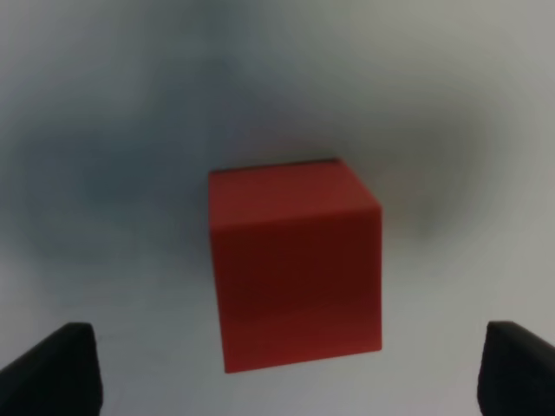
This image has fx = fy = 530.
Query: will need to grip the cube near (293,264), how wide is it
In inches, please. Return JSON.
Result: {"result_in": 1.5}
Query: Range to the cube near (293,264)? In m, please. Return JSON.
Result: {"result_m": 0.116}
